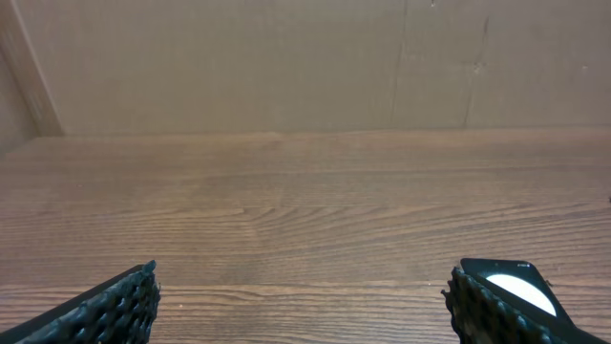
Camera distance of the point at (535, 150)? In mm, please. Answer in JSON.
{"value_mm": 528}
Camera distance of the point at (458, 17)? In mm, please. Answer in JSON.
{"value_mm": 527}
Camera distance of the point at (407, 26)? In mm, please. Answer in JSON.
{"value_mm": 535}
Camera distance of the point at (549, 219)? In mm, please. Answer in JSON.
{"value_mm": 372}
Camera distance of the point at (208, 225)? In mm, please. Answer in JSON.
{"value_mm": 378}
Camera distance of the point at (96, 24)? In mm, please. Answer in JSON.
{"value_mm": 537}
